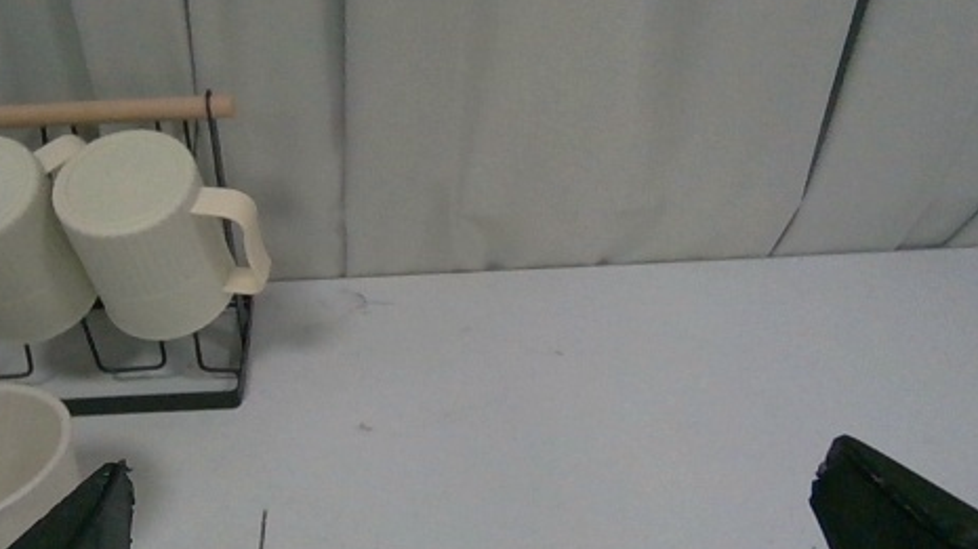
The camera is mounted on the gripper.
Side of the mug rack located at (78, 112) with respect to the end effector: left or right?
Left.
how far ahead of the gripper tips is the mug rack located at (78, 112) along its axis
In cm, please.
Around 39.9 centimetres.
